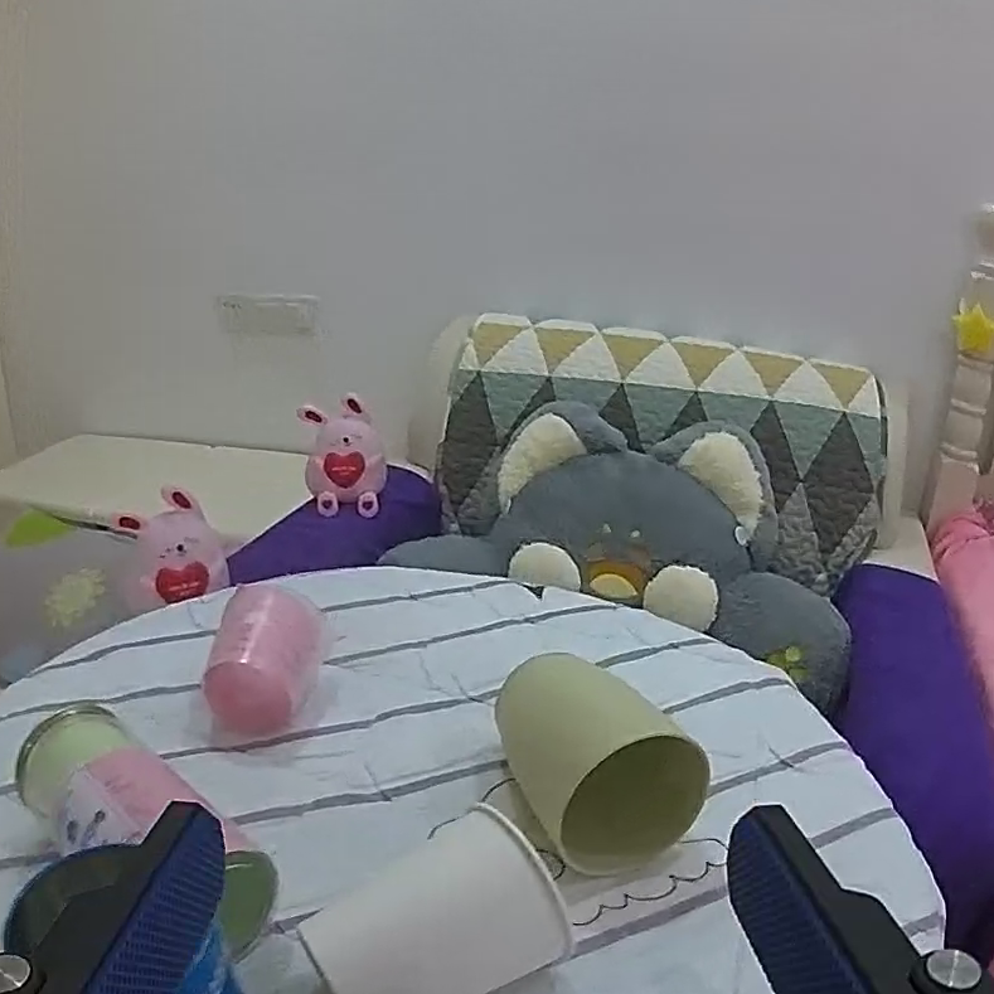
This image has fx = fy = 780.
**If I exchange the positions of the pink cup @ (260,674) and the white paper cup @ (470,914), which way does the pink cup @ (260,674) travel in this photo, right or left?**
right

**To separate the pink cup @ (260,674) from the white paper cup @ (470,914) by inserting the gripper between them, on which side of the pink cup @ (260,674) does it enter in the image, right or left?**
right

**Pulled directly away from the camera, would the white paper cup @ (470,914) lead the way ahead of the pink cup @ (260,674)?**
no

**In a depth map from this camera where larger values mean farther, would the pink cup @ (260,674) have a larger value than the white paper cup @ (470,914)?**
yes

